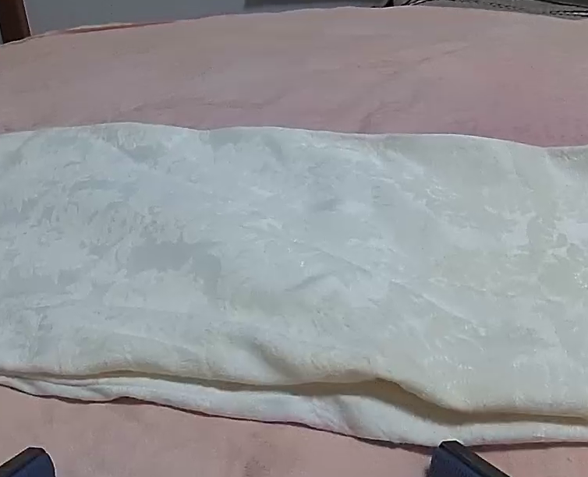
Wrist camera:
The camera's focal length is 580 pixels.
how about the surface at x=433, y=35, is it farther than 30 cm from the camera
yep
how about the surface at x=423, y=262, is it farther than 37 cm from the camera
nope
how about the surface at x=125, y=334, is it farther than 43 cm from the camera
nope
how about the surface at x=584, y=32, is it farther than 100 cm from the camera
nope
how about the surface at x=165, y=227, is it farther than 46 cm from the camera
nope
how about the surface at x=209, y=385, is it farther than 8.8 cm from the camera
yep
